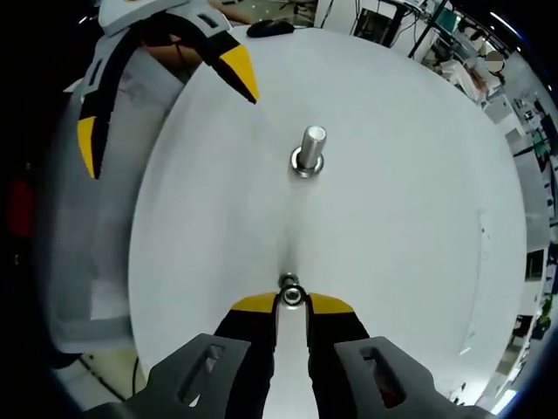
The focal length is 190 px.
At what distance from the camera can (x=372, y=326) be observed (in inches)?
6.69

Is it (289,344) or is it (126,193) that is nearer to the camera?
(289,344)

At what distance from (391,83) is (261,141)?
294 mm

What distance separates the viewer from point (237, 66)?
0.098 metres

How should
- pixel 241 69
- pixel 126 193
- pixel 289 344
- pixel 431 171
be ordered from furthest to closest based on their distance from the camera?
1. pixel 431 171
2. pixel 126 193
3. pixel 289 344
4. pixel 241 69

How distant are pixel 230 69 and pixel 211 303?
0.217 meters

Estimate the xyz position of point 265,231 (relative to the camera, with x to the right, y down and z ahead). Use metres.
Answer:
(-0.021, 0.019, 0.189)

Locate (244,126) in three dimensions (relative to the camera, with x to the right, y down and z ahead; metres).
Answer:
(-0.053, -0.112, 0.214)

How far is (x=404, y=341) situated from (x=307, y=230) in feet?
0.686

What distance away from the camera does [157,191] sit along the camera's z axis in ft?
0.639

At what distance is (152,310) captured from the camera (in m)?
0.165

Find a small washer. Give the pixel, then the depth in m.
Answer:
(289, 295), 0.123 m

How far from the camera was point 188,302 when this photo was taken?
171 mm

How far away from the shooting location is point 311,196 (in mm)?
198

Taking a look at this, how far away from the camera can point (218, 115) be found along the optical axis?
218 mm

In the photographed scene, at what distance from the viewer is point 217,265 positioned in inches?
7.11

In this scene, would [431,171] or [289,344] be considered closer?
[289,344]

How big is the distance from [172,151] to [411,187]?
325 millimetres
